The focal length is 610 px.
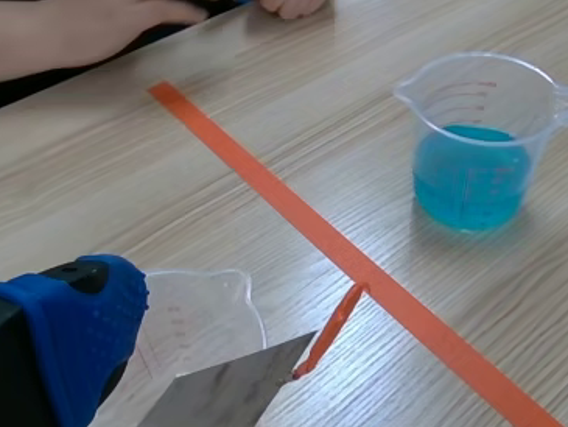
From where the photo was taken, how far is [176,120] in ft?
1.676

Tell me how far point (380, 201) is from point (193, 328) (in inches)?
7.14

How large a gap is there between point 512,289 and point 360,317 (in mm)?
97

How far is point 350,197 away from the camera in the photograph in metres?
0.435

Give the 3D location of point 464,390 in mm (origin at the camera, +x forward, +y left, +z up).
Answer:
(325, -99, -97)

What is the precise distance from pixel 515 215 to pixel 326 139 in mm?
155

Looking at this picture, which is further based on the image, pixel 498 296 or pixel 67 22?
pixel 67 22

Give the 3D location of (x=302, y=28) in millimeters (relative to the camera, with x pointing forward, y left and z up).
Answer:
(591, -19, 173)

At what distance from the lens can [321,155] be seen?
46.8 centimetres

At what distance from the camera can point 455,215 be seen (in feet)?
1.275

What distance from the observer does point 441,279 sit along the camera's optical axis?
378 mm

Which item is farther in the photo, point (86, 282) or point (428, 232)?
point (428, 232)

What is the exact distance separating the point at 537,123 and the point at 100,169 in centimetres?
31.5

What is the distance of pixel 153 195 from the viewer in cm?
45.4

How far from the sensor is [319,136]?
1.583 ft

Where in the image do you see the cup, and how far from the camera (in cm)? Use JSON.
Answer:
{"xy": [203, 337], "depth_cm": 30.2}

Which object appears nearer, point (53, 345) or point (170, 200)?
point (53, 345)

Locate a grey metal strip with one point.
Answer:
(215,399)

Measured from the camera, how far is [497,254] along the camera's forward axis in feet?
1.270
